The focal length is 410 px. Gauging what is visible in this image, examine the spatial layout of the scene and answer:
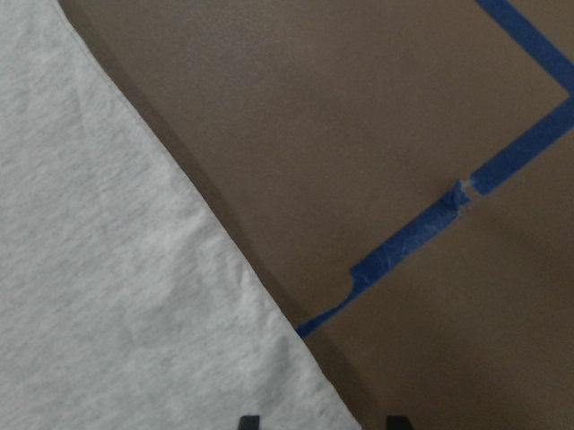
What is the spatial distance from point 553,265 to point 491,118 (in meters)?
0.06

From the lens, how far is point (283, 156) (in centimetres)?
17.2

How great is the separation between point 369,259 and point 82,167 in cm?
12.9

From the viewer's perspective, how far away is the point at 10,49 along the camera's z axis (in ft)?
0.65

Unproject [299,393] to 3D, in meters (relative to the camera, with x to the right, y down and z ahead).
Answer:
(0.004, 0.067, 0.153)

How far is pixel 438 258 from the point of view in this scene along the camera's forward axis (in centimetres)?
15.7

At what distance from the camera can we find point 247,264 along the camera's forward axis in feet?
0.54

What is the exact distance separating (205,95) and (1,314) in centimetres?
12.6

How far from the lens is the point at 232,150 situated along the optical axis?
17.5 centimetres

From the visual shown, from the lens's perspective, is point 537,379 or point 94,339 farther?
point 94,339

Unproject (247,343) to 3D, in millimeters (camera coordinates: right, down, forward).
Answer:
(-15, 50, 158)

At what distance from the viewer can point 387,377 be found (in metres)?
0.15

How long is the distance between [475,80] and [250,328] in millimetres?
134

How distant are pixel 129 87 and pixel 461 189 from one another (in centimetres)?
14.9

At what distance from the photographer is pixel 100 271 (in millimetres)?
171

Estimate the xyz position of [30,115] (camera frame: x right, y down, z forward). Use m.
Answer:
(-0.119, -0.045, 0.190)

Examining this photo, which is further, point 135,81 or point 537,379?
point 135,81

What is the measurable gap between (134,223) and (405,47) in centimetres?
13.6

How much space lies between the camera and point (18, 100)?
0.19 metres

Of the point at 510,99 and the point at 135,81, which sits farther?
the point at 135,81

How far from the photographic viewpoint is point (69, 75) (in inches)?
7.52
